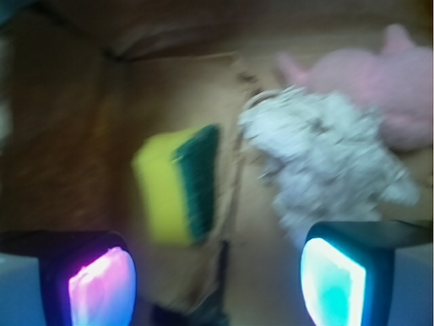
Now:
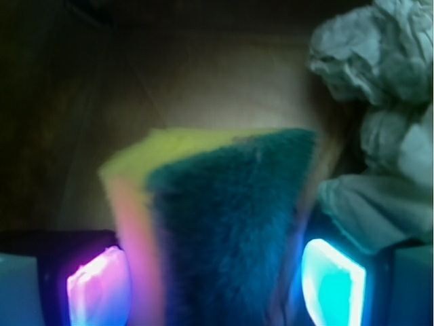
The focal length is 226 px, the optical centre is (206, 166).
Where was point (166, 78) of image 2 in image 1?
[159, 87]
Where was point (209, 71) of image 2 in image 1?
[180, 79]
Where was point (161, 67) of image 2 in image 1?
[155, 82]
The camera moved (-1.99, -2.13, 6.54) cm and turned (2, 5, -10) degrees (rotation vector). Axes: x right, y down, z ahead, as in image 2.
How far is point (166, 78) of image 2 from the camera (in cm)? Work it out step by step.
Match in image 1: (159, 87)
Lens distortion: small
Without the rotation = (159, 87) rotated by (-2, -5, 10) degrees = (153, 86)
Disparity in x = 153 - 166 = -13 px
Pixels from centre = 153 - 206 = -53 px
Depth = (focal length × move right - pixels from centre × move ahead) / disparity = (226 × (-1.99) - (-53) × 6.54) / (-13) = (-449.74 - (-346.62)) / (-13) = -103.12 / (-13) = 7.9 cm
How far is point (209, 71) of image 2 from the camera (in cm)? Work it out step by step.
Match in image 1: (180, 79)
Lens distortion: small
Without the rotation = (180, 79) rotated by (-2, -5, 10) degrees = (175, 82)
Disparity in x = 175 - 209 = -34 px
Pixels from centre = 175 - 206 = -31 px
Depth = (focal length × move right - pixels from centre × move ahead) / disparity = (226 × (-1.99) - (-31) × 6.54) / (-34) = (-449.74 - (-202.74)) / (-34) = -247 / (-34) = 7.3 cm
